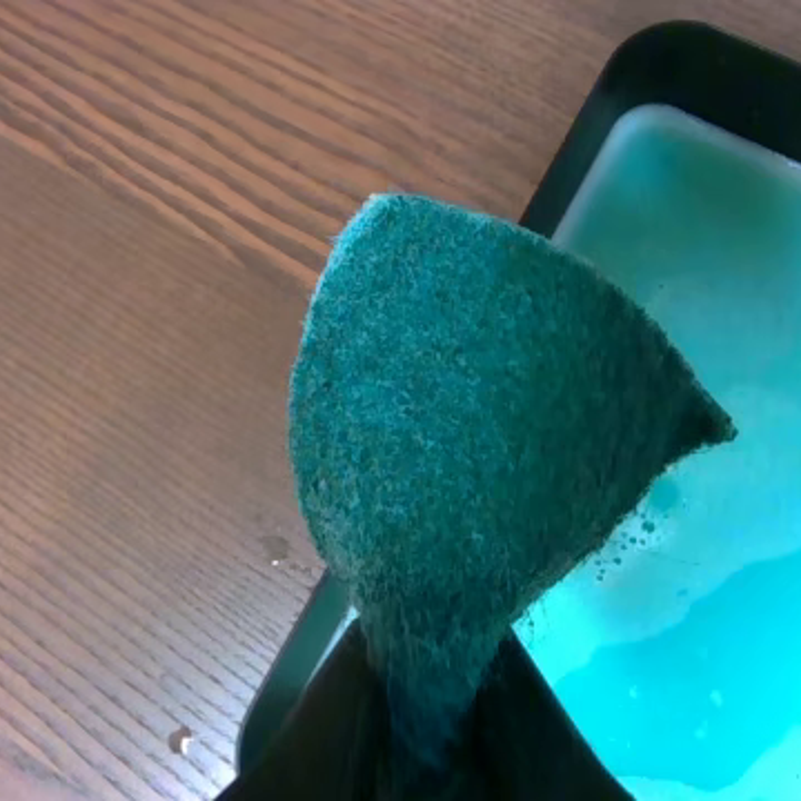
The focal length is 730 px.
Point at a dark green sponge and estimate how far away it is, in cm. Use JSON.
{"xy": [499, 403], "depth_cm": 7.5}
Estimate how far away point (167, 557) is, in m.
0.248
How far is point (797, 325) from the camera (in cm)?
24.0
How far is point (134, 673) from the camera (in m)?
0.242
